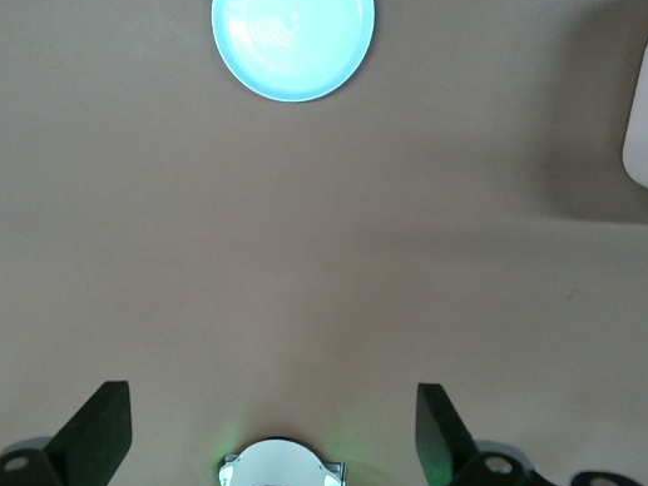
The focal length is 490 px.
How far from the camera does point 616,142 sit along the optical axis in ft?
1.935

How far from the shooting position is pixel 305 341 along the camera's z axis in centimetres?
69.2

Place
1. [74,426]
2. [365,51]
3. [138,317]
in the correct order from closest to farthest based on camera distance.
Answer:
[74,426]
[365,51]
[138,317]

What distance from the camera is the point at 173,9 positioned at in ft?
1.821

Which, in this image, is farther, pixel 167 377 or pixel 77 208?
pixel 167 377

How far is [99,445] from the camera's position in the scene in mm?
127

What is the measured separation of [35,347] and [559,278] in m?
0.751

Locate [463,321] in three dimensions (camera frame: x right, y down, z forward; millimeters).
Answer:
(189, 106, 673)

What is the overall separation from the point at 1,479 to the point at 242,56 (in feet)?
1.763

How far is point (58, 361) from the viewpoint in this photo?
0.717 metres

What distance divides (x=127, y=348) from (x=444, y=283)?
46.3cm

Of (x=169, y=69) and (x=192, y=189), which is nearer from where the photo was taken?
(x=169, y=69)

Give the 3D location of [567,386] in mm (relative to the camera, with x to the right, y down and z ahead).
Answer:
(342, 202, 701)

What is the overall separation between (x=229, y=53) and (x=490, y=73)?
12.07 inches

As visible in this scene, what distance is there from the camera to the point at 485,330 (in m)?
0.676

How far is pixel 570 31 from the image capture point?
0.551m

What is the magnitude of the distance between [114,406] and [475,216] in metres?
0.555

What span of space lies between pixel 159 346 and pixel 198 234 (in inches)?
7.32

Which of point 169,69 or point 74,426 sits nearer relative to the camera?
point 74,426

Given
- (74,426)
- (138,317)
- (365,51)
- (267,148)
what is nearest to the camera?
(74,426)

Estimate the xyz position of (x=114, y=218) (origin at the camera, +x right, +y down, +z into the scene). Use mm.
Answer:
(-282, -33, 642)

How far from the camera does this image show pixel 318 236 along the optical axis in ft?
2.102

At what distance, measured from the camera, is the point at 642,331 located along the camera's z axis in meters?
0.670
